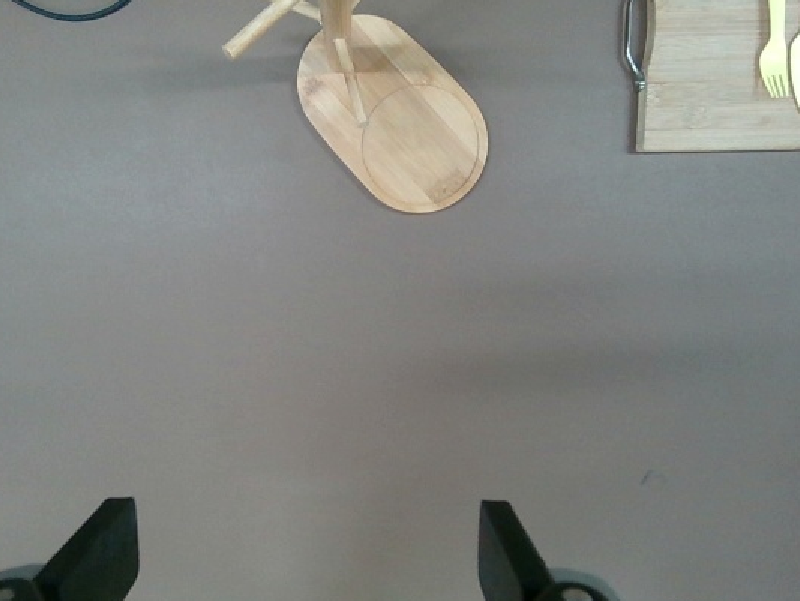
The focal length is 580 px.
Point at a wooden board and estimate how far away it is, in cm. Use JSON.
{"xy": [418, 157], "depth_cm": 59.4}
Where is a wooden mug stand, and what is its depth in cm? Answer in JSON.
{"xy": [404, 126], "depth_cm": 58.9}
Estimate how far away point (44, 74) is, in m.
0.59
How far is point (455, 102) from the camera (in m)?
0.58
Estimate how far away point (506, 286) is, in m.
0.62
